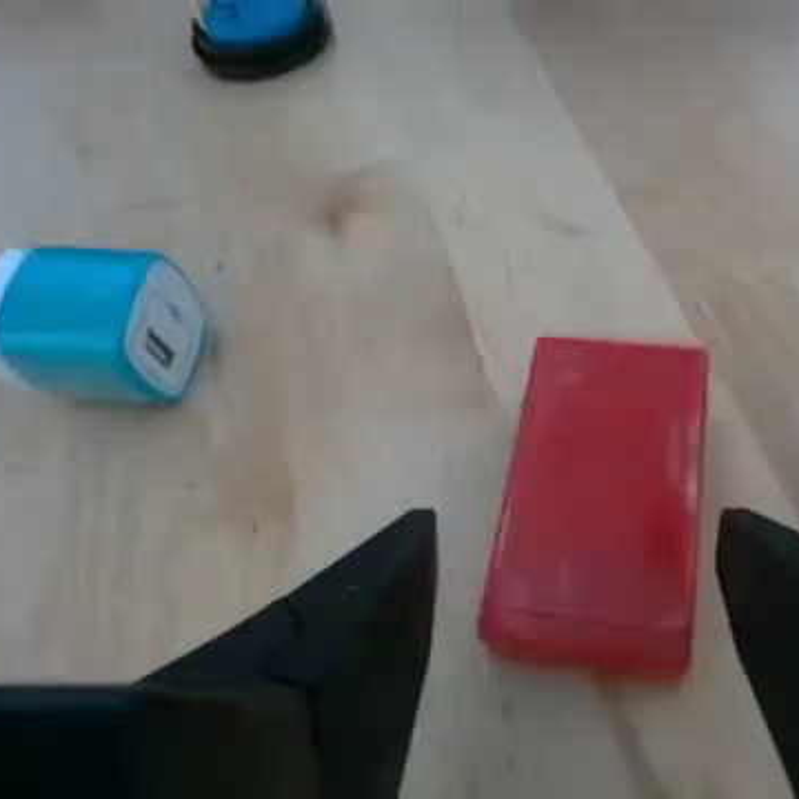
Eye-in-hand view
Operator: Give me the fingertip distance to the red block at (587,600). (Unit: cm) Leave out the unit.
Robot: 1.0
